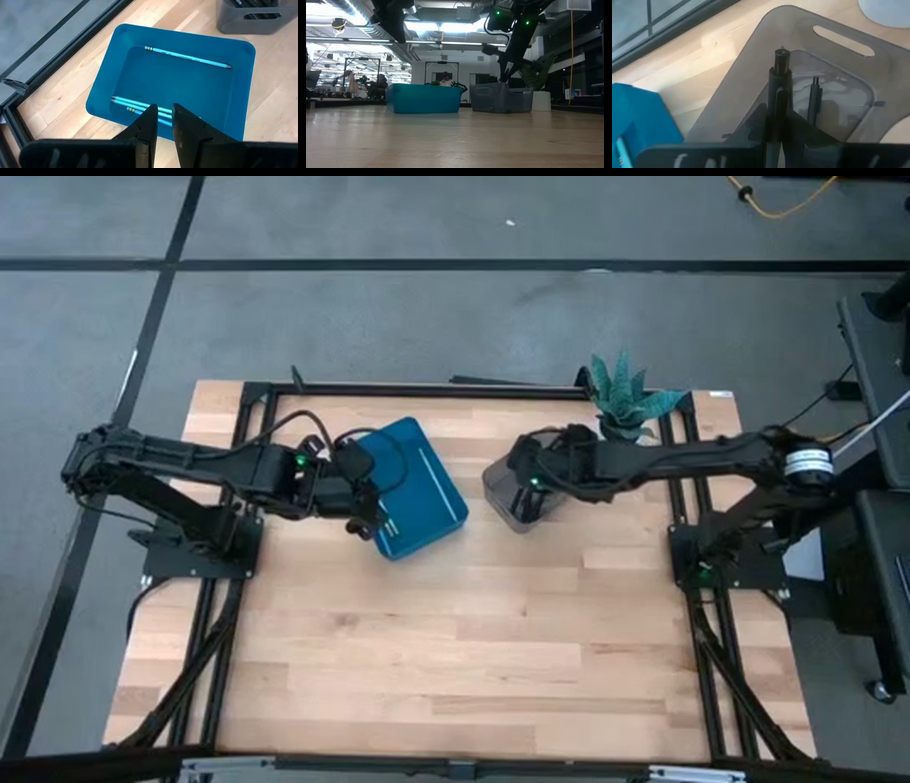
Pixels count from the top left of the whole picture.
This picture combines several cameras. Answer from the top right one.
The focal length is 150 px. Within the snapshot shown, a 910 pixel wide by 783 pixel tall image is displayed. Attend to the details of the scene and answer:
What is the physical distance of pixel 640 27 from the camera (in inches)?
76.65

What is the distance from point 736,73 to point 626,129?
0.330m

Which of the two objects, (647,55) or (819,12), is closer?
(819,12)

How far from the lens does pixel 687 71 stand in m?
0.289

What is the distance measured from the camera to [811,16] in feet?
0.441

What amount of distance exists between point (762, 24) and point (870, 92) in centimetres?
14.2

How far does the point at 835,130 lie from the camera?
177 mm

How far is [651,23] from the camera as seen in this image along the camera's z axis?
1.869m

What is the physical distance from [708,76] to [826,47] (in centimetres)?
19.4

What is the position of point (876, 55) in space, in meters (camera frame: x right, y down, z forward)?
(0.098, -0.023, 0.125)

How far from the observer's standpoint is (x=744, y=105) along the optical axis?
210 mm

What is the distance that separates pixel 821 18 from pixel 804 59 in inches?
3.04

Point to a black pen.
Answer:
(778, 79)

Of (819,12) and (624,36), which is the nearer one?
(819,12)

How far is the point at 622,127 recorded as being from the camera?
318mm

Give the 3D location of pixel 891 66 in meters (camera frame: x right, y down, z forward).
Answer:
(0.109, -0.014, 0.124)

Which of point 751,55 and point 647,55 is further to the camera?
point 647,55

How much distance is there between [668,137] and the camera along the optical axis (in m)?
0.238
